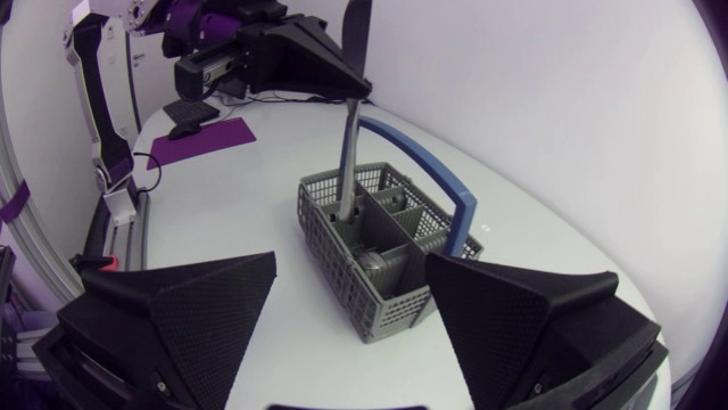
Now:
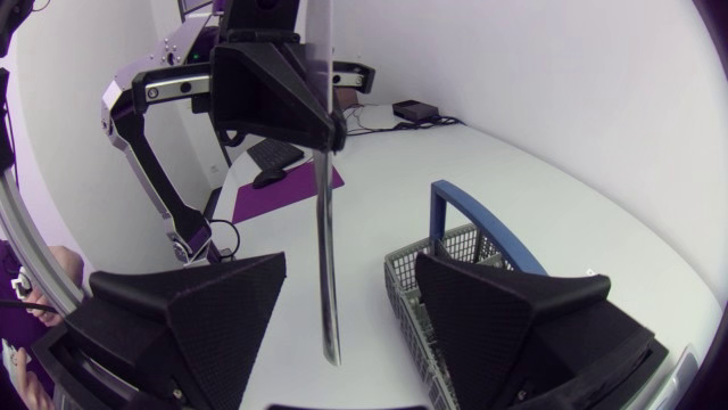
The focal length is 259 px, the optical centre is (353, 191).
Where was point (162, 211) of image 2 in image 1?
[92, 134]
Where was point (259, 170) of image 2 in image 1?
[175, 124]
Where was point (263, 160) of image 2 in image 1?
[179, 115]
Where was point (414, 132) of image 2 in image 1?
[325, 106]
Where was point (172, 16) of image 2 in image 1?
out of view
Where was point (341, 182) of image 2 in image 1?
[254, 138]
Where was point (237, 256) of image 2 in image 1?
[154, 195]
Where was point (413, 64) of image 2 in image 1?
hidden
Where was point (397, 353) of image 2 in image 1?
[310, 276]
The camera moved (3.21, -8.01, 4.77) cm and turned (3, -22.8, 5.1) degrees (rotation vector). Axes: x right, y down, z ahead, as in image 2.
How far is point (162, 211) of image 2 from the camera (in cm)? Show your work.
Same point in image 1: (92, 134)
Lens distortion: too large to triangulate
Estimated depth ≈ 37.9 cm
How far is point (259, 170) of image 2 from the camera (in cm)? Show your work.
Same point in image 1: (175, 124)
Lens distortion: too large to triangulate
Estimated depth ≈ 100.1 cm
